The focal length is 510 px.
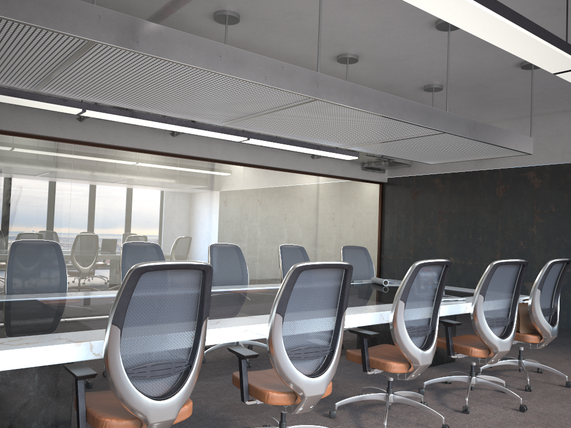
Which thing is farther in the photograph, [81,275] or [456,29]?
[81,275]

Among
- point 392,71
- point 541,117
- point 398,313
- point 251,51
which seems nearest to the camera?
point 398,313

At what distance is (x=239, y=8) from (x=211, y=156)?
3581 mm

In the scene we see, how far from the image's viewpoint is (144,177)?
24.5 feet

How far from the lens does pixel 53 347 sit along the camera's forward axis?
2.31 metres

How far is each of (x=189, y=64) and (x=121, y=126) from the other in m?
4.41

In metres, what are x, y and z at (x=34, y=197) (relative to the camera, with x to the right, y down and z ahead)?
(-3.23, -0.21, 6.54)

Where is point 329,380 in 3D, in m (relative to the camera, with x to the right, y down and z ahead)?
(0.24, 0.90, 2.74)

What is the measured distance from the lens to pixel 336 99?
3852 mm

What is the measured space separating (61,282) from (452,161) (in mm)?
4794

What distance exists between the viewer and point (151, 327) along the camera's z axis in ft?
7.57

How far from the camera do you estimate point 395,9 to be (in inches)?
180

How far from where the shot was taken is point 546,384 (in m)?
4.67

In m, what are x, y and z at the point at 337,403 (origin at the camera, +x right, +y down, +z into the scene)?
(0.37, 1.35, 3.62)

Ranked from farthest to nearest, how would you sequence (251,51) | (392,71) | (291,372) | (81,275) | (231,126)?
(81,275) → (392,71) → (251,51) → (231,126) → (291,372)

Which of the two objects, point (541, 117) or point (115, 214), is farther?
point (541, 117)

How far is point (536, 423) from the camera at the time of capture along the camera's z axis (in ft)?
12.0

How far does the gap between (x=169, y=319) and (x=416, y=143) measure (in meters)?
3.87

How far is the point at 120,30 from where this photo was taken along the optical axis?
2.82m

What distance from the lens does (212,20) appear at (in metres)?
4.98

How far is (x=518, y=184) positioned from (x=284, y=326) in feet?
23.0

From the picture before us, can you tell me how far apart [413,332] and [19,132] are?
213 inches

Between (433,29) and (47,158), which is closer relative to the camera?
(433,29)
